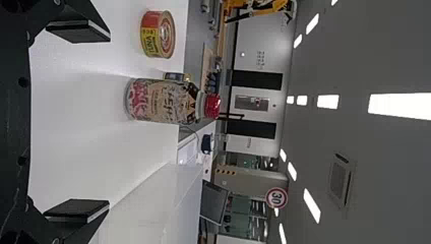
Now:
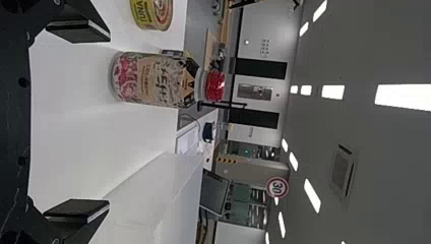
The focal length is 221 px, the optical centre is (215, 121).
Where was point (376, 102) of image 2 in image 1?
[369, 111]
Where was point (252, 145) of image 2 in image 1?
[250, 156]
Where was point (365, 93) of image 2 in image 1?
[359, 102]
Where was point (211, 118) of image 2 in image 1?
[209, 130]
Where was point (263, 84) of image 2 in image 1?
[260, 95]
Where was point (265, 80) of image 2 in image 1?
[262, 91]
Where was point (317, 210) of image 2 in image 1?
[317, 220]
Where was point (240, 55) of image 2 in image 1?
[236, 67]
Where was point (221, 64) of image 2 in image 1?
[217, 76]
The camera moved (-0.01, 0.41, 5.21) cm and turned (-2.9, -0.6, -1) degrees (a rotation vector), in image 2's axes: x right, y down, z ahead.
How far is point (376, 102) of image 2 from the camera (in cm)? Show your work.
In image 1: (369, 111)
Lens distortion: small
Corrected for the turn = (369, 111) rotated by (2.9, 0.6, 1) degrees = (373, 102)
Parallax in x = 373 - 376 = -3 px, too small to triangulate
Depth: about 301.0 cm
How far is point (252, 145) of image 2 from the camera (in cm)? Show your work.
In image 1: (250, 156)
Lens distortion: small
Corrected for the turn = (250, 156) rotated by (2.9, 0.6, 1) degrees = (252, 145)
Parallax in x = 252 - 252 = 0 px, too small to triangulate
Depth: about 1069.0 cm
